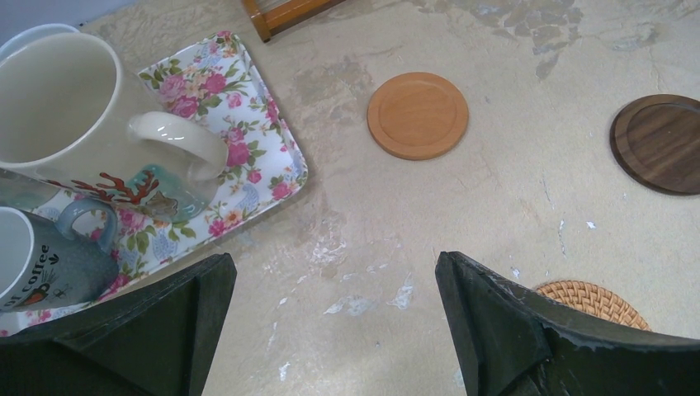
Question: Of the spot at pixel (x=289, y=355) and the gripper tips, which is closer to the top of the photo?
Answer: the gripper tips

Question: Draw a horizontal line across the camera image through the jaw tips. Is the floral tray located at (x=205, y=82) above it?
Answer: yes

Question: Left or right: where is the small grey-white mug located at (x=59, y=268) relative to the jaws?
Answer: left

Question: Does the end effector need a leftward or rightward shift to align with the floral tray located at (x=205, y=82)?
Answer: left

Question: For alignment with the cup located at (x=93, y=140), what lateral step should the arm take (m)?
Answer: 0.136 metres left

